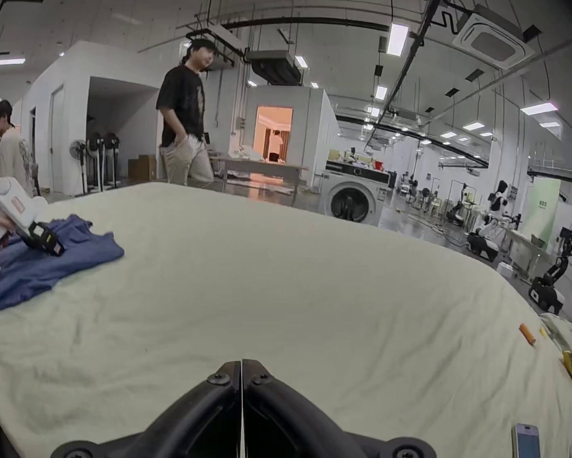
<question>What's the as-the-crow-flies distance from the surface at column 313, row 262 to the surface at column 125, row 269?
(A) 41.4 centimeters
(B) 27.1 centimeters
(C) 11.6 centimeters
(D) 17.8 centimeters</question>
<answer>A</answer>
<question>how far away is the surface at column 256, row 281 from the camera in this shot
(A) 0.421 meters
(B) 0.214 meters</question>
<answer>A</answer>
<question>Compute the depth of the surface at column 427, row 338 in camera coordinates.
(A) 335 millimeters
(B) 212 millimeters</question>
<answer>A</answer>
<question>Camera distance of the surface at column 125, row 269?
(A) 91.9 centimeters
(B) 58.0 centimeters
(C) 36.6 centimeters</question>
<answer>C</answer>
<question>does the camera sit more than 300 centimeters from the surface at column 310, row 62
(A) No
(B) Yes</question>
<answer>B</answer>
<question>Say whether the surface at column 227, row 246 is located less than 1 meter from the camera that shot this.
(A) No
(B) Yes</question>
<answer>B</answer>
